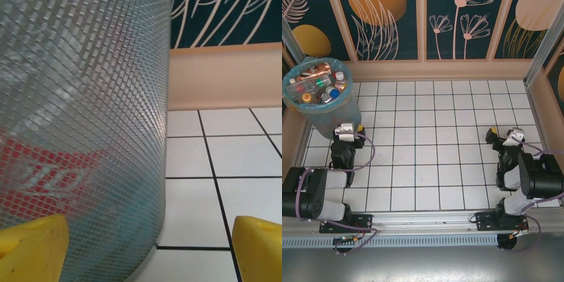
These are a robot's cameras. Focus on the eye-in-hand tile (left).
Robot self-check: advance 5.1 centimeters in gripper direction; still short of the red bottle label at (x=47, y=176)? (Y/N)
N
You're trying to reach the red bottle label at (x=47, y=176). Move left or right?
I'd say left.
